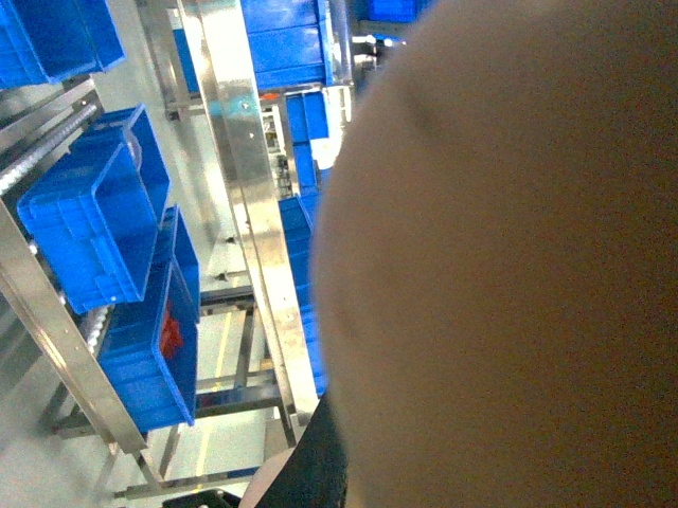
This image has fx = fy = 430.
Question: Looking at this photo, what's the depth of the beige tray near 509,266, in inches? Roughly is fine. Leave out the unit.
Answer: 2

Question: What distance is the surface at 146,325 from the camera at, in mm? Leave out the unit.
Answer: 1240

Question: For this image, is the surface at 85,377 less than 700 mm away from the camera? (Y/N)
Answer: N

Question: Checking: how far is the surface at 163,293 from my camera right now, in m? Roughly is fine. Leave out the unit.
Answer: 1.36

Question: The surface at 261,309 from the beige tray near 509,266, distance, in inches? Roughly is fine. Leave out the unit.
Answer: 42

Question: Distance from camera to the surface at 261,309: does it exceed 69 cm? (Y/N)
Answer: Y

